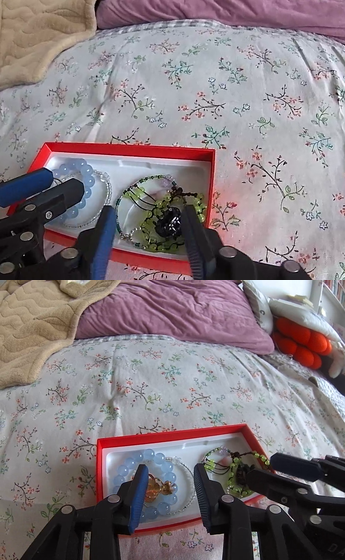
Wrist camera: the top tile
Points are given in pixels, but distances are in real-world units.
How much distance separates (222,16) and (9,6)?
0.753 m

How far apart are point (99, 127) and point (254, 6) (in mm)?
447

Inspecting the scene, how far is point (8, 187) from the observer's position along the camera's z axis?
12.0 cm

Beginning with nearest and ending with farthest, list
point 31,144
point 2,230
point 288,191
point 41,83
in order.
point 2,230 < point 288,191 < point 31,144 < point 41,83

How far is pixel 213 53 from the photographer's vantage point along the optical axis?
32.7cm

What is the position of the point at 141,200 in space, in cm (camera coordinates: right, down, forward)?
(-2.5, 5.0, 17.4)

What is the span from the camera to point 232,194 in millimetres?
202

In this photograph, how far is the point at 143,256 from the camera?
129 millimetres

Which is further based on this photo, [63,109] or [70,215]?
[63,109]

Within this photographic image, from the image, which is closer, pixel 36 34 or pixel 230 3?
pixel 230 3

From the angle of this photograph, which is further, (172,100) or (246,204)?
(172,100)

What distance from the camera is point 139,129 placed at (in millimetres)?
278

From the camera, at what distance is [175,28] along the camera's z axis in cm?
41.5

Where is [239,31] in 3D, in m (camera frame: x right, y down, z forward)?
(0.138, -0.216, 0.380)

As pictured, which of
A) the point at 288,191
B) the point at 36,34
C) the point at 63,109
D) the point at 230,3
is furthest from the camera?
the point at 36,34

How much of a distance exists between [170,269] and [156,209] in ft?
0.160

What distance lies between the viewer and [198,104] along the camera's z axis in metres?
0.288

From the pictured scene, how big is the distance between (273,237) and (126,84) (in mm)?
284

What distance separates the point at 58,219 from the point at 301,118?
11.74 inches

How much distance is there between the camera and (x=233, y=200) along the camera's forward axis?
0.197m

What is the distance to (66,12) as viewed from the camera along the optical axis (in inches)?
18.75

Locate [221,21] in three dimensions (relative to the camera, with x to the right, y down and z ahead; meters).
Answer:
(0.124, -0.289, 0.465)
